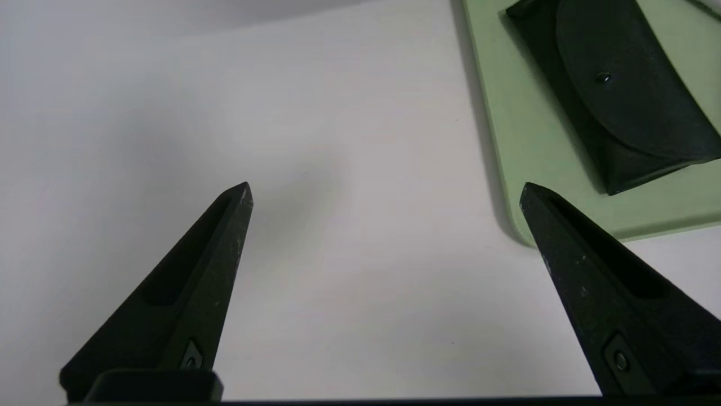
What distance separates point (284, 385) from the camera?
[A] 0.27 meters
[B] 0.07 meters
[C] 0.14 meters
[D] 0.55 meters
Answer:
[A]
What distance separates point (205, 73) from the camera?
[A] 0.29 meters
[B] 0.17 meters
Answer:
[A]
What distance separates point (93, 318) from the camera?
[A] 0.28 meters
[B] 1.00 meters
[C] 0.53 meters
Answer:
[A]
